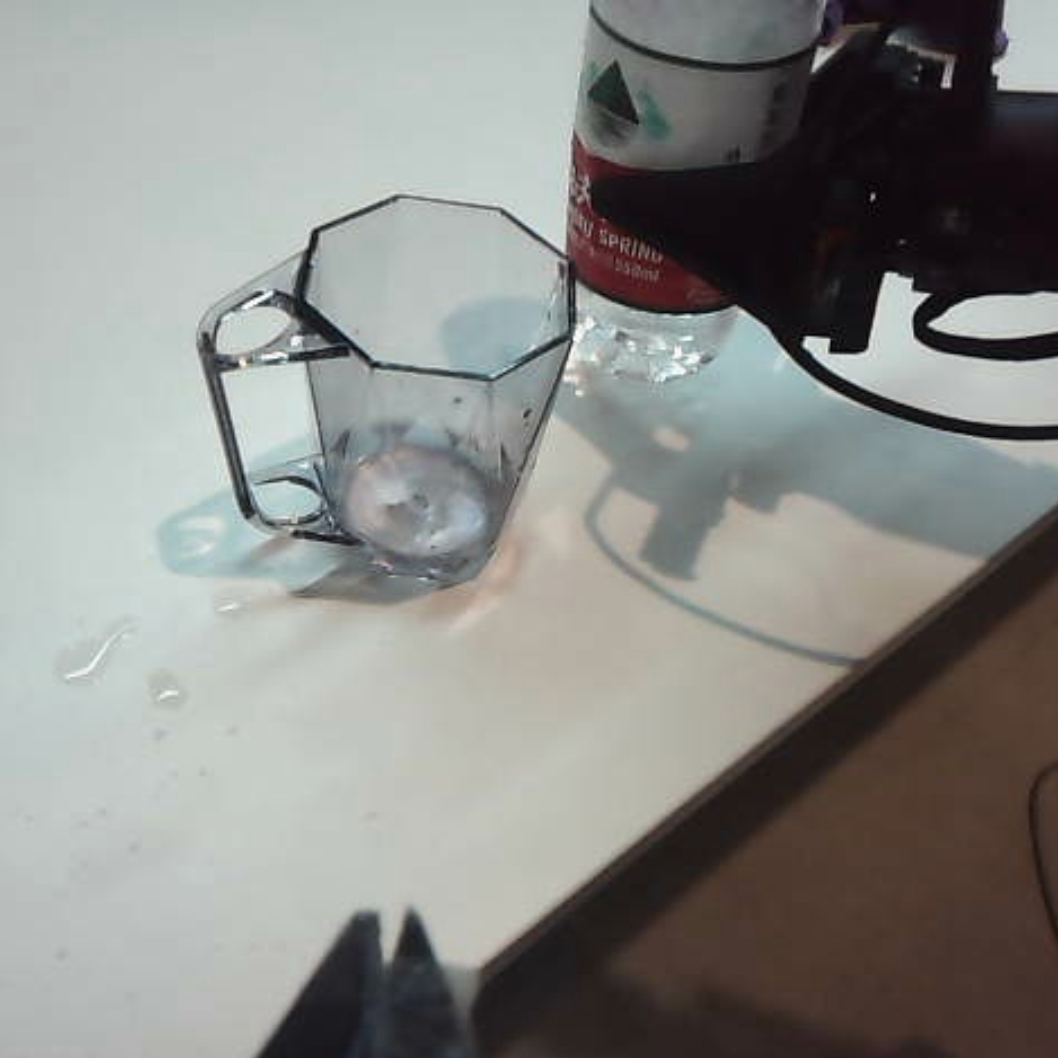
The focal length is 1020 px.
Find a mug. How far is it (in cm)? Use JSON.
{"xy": [425, 310], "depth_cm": 33.1}
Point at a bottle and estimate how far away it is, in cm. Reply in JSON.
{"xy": [689, 84], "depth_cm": 30.0}
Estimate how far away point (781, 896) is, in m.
0.838
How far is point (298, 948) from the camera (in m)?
0.272
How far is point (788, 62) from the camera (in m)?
0.300
